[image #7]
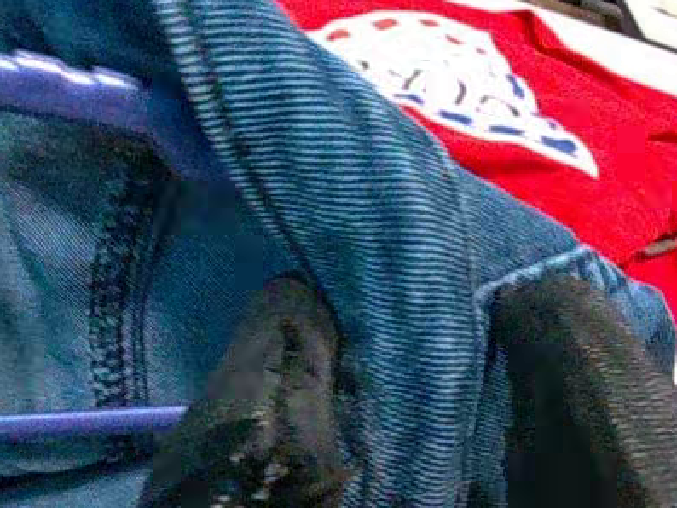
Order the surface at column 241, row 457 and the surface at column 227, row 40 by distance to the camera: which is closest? The surface at column 241, row 457
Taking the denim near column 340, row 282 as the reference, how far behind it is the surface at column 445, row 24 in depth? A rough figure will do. Approx. 48 cm
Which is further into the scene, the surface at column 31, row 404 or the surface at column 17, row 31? The surface at column 31, row 404
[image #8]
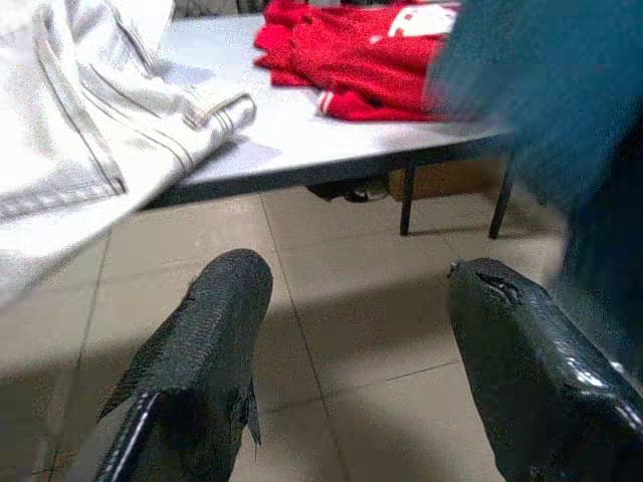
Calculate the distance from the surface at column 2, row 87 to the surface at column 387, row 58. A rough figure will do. Approx. 28 cm
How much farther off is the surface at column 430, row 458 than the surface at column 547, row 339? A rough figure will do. Approx. 82 cm
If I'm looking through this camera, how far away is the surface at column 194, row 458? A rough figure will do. Approx. 6 cm
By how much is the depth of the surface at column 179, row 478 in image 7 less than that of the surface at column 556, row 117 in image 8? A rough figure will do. 11 cm
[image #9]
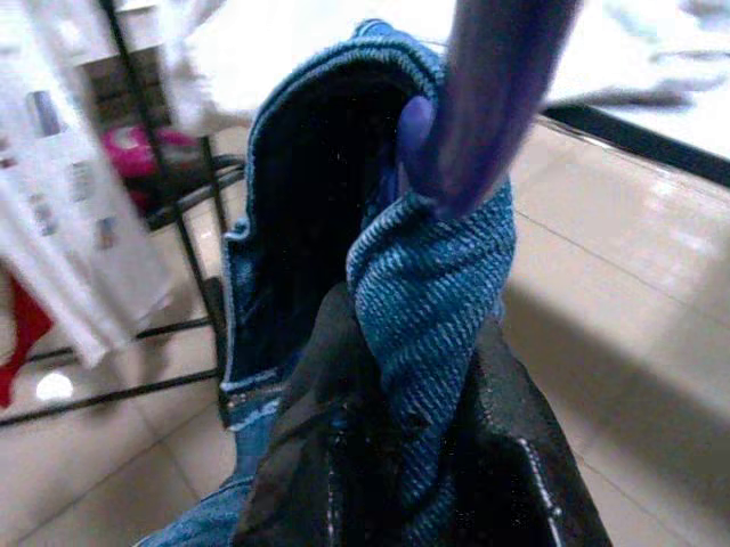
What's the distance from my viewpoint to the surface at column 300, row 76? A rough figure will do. Approx. 8 cm
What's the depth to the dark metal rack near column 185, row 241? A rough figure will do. Approx. 56 cm
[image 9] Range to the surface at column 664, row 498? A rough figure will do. Approx. 86 cm
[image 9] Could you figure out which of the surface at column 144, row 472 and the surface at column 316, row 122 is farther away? The surface at column 144, row 472
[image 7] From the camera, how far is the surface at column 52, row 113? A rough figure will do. Approx. 9 cm
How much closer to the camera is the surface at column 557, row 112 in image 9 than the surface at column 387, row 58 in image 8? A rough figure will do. 5 cm
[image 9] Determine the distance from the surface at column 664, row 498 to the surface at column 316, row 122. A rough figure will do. Approx. 108 cm
